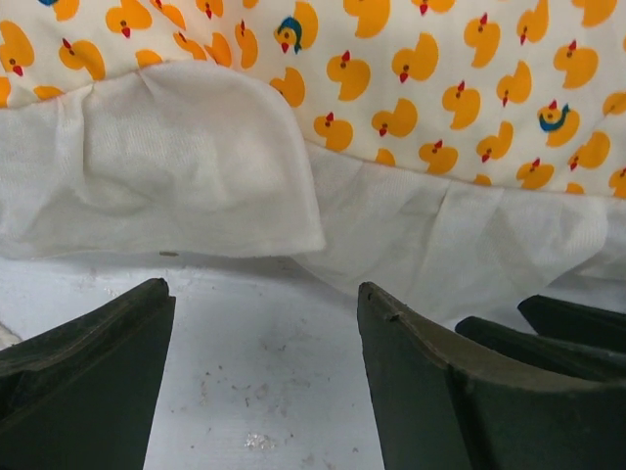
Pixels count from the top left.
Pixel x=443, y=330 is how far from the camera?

10.1 centimeters

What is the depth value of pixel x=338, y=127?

16.2 centimeters

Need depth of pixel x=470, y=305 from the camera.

22.2 centimeters

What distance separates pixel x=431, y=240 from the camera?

18.6 centimeters

